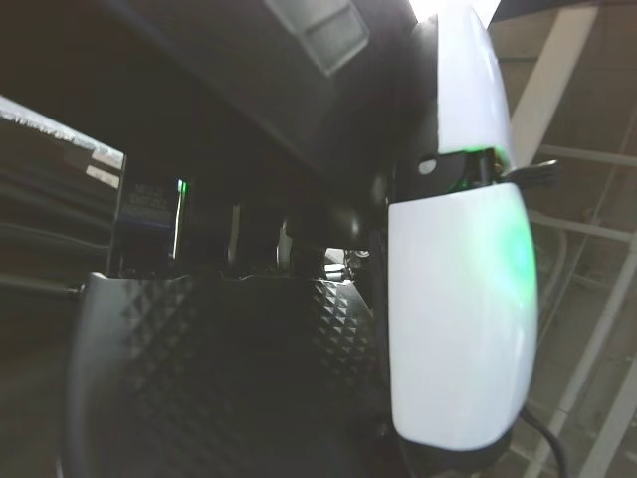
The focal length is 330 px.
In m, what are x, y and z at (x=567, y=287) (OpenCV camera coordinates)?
(1.372, 0.142, 1.873)

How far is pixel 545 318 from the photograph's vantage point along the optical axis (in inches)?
76.86

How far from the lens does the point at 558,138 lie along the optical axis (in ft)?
5.42

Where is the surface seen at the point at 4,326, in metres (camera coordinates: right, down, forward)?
(-0.441, 0.086, 0.433)

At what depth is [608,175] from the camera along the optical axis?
1.63 meters

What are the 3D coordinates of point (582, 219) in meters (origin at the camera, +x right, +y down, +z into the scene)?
(1.363, -0.231, 1.745)

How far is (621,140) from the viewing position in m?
1.62

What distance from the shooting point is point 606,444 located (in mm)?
1508

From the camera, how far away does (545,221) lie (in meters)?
1.82

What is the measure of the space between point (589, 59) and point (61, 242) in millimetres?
2337

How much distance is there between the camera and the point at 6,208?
0.53 m

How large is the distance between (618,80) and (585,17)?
36.4 centimetres

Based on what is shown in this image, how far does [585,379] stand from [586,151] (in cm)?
113.5

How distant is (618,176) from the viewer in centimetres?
160.2

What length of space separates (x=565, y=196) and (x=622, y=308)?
0.62 m

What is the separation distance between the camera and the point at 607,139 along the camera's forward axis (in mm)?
1630

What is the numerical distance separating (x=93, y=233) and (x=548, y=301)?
7.299ft

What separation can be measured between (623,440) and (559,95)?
65.96 inches
